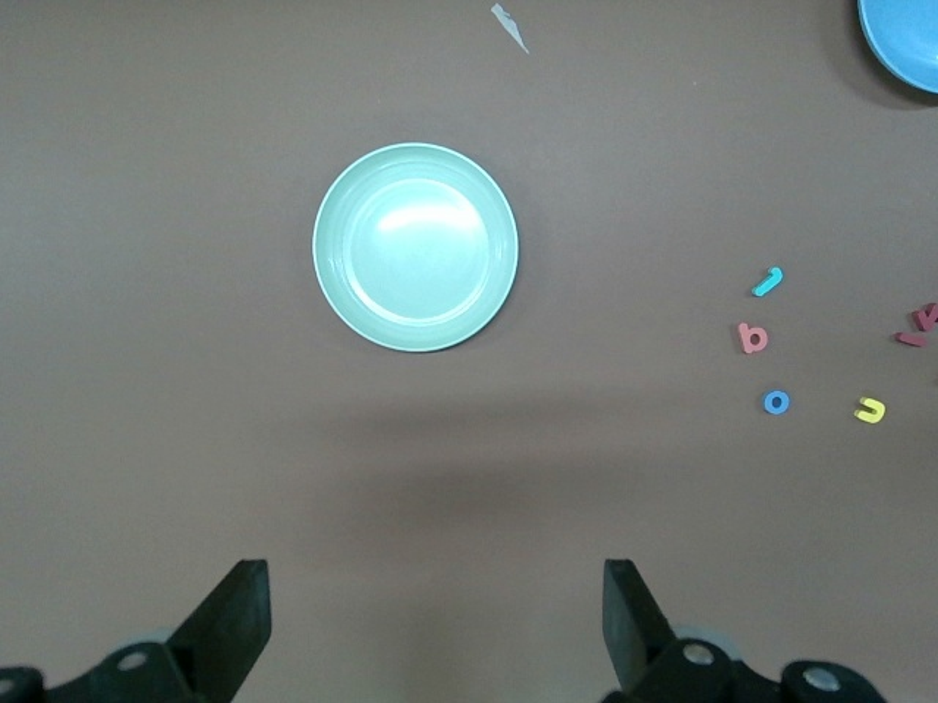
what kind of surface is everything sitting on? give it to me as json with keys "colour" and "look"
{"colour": "grey-brown", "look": "plain, smooth and flat"}
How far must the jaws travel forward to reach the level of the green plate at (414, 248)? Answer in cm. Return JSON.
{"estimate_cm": 41.1}
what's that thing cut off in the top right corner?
it's part of a round blue dish.
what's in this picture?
a robot gripper's two dark fingers reach in over a plain grey-brown surface with a mint green plate, part of a blue dish, some small colourful letter pieces and a pale scrap.
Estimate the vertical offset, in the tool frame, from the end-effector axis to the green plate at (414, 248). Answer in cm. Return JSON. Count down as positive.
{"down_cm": -13.5}
